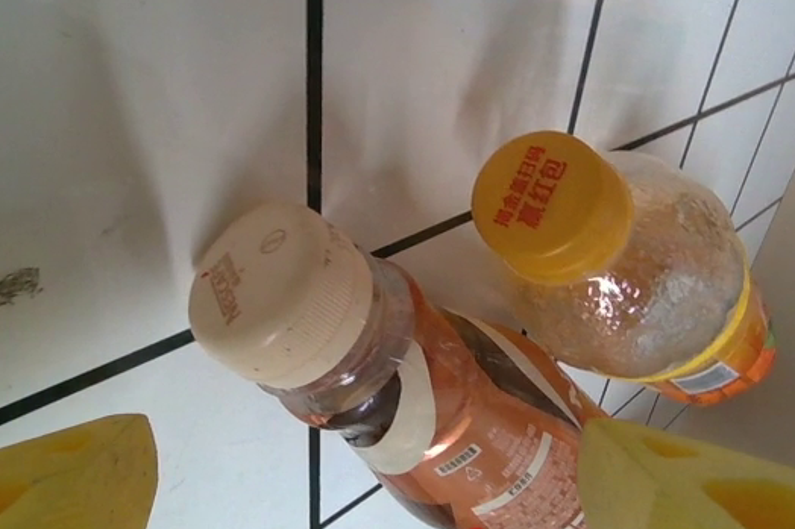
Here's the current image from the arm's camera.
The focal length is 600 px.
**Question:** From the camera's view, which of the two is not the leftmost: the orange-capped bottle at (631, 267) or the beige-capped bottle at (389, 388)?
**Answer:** the orange-capped bottle

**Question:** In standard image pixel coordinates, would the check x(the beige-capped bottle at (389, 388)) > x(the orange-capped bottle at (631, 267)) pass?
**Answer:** no

